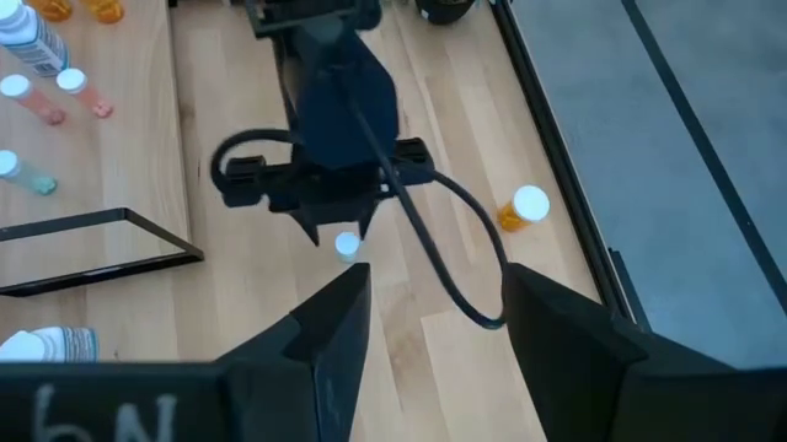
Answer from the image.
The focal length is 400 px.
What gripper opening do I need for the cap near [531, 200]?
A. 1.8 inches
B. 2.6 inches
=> A
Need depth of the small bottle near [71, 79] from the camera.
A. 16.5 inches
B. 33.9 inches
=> A
